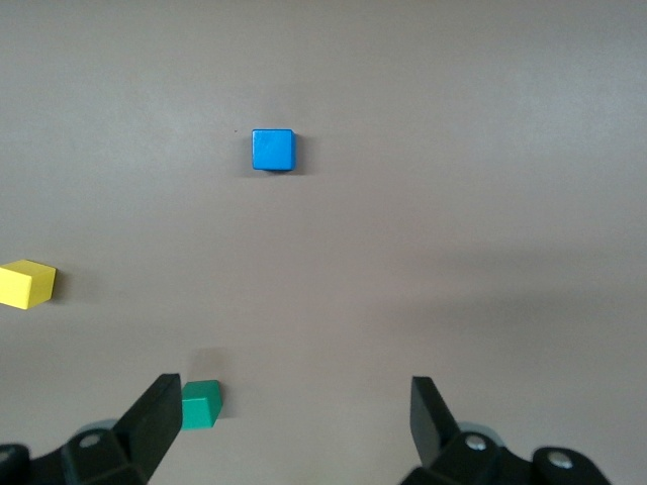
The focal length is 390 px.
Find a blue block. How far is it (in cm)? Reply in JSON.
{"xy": [274, 151], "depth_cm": 48.3}
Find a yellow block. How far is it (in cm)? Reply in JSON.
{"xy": [25, 283], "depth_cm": 51.8}
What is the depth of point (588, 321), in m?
0.567
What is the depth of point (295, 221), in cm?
55.0
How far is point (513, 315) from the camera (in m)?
0.568
